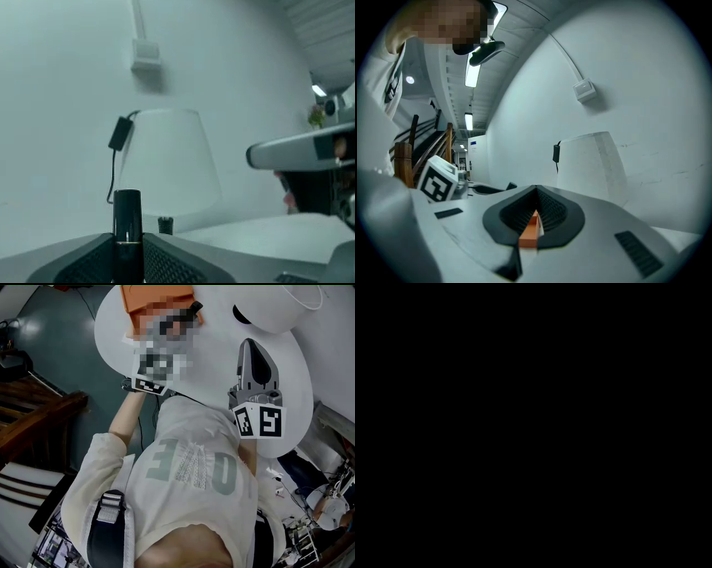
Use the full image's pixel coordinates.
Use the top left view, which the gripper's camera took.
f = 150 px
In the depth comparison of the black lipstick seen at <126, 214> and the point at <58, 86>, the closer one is the black lipstick seen at <126, 214>.
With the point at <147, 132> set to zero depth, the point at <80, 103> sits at 0.098 m.
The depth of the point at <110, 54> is 0.411 m.
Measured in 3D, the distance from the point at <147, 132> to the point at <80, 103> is 0.245 m.
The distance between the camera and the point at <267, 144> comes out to 0.148 m.
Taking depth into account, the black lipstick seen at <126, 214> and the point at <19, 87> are 0.460 m apart.
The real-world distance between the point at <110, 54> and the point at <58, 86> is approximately 0.184 m.
